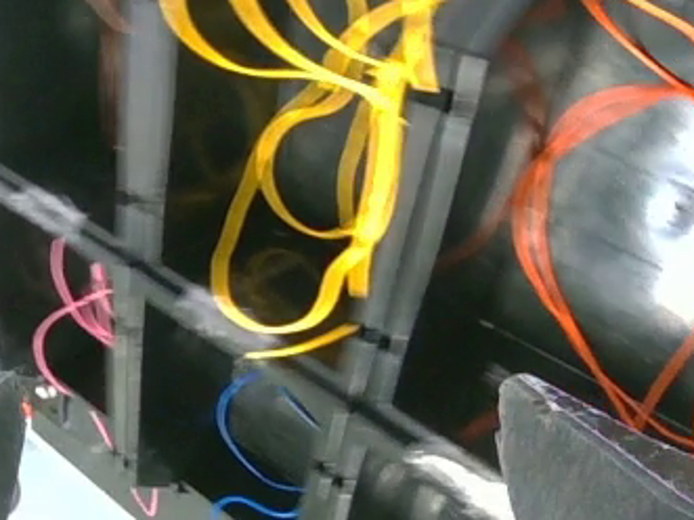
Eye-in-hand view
Can you tell me whether the spot at pixel (107,227) or the spot at pixel (340,418) is closer to the camera?
=> The spot at pixel (340,418).
Quick one: the spot at pixel (523,403) or the spot at pixel (479,424), which is farther out from the camera?
=> My answer is the spot at pixel (479,424).
Compare the spot at pixel (196,367) with the spot at pixel (443,9): which one is closer to the camera?
=> Looks like the spot at pixel (443,9).
What's the depth of the spot at pixel (49,296) in this frame?
=> I'd estimate 19.1 inches.
I'd like to know the distance between the spot at pixel (340,418) and the spot at pixel (49,296).
=> Somewhere around 9.8 inches.
